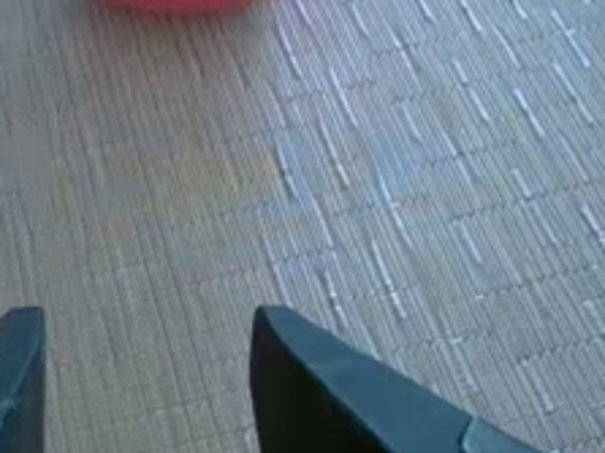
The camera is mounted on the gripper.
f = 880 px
Along the viewing direction, how far away is pixel (109, 299), in inches? -> 12.4 inches.
From where this photo was taken, how far away is pixel (123, 126), in inches? -> 13.9 inches.
Guess how far pixel (443, 101) is from the lens. (Unit: inches) -> 14.7 inches.
Tell me the distance from the camera to pixel (598, 172). (Unit: inches) -> 14.3 inches.
how far is pixel (155, 44) from pixel (109, 299) in real life
(Unit: inches) -> 4.8 inches.
